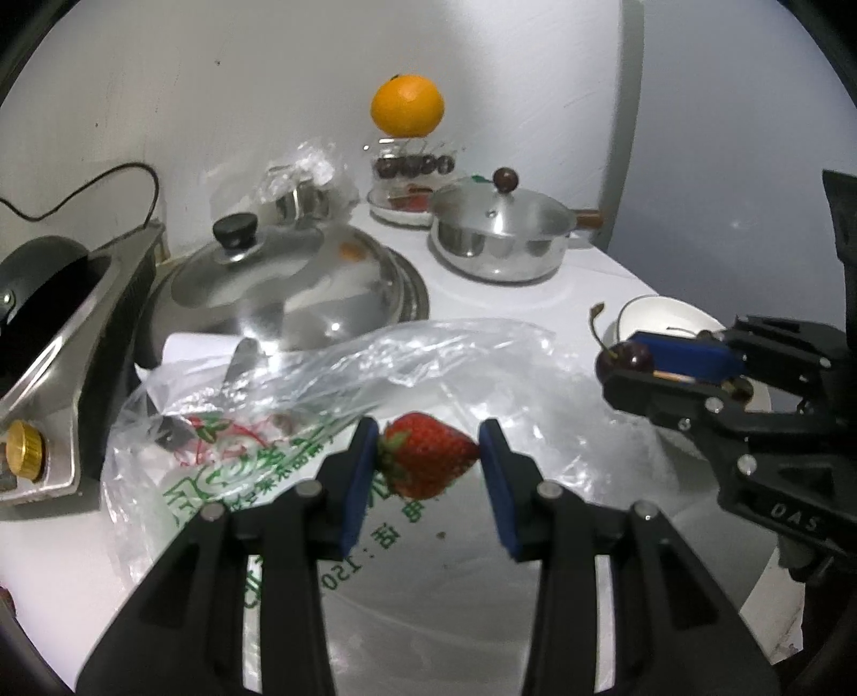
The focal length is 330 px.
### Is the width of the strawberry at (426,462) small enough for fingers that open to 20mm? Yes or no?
no

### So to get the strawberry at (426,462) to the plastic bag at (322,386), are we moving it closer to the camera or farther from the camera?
farther

